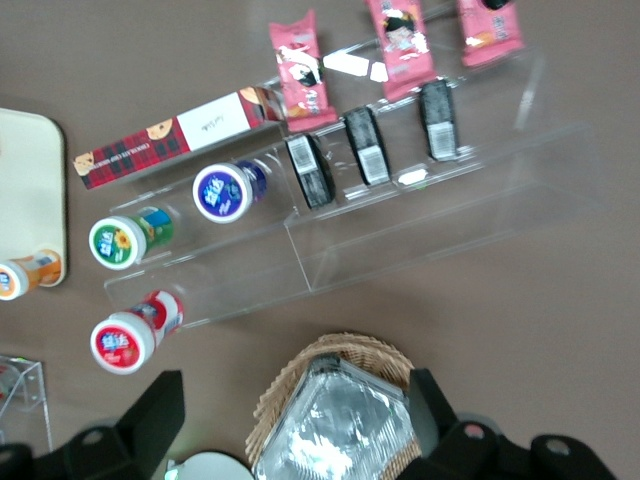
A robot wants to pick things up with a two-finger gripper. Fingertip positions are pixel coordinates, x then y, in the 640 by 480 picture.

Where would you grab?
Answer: [[345, 157], [393, 139]]

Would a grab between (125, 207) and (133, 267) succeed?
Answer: Yes

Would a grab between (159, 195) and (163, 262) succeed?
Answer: No

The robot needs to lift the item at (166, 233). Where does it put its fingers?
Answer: [[114, 206], [143, 269]]

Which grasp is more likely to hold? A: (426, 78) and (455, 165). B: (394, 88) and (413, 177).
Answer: A

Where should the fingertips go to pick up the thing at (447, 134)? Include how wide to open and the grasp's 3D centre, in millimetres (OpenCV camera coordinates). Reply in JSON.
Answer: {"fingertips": [[409, 131], [462, 118]], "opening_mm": 52, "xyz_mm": [111, -115, 383]}

